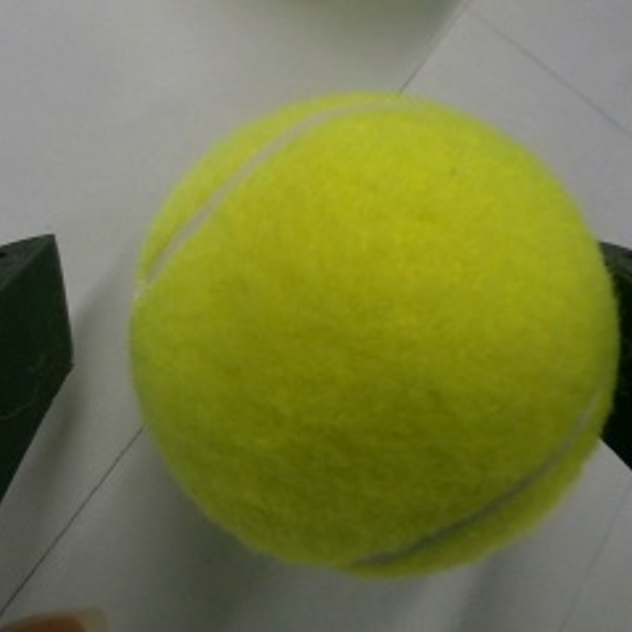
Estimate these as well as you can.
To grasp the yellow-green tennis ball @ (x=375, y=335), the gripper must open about 5 cm.
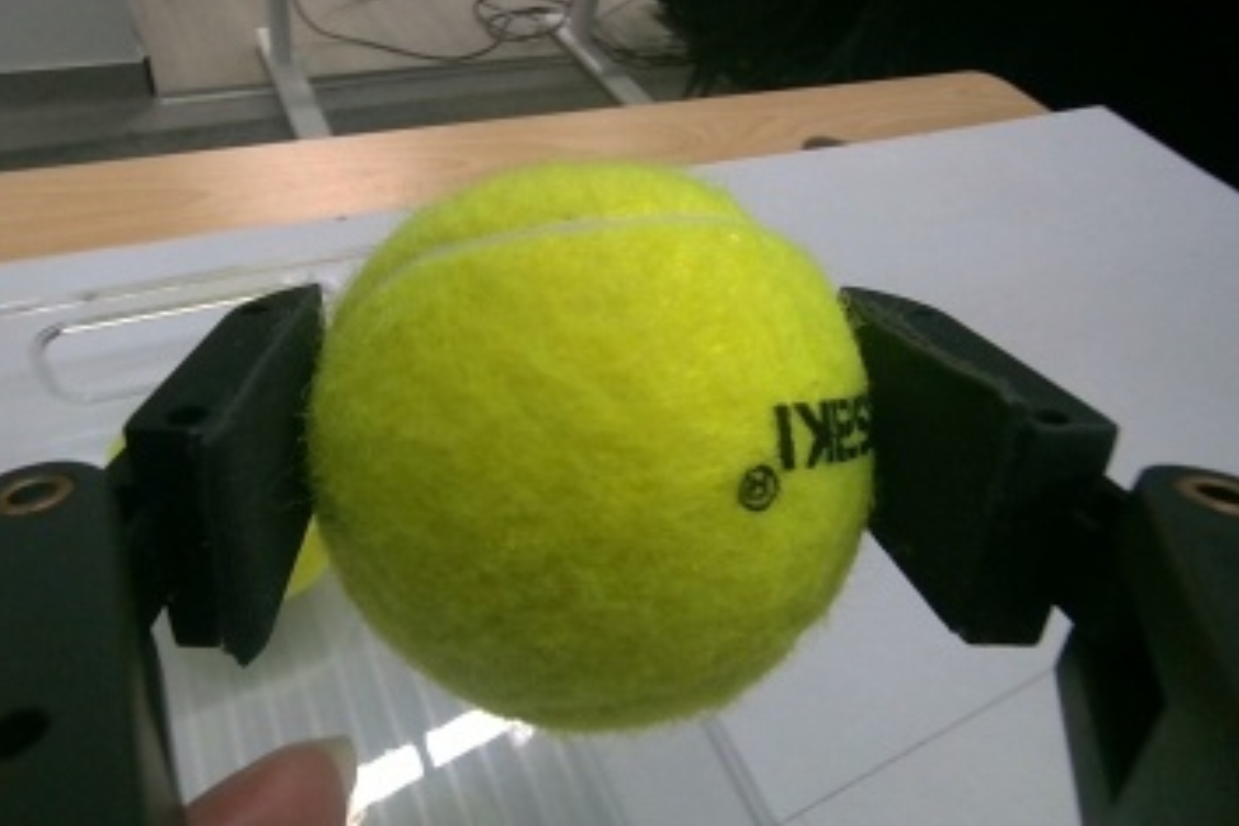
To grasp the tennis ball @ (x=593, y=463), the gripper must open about 6 cm.
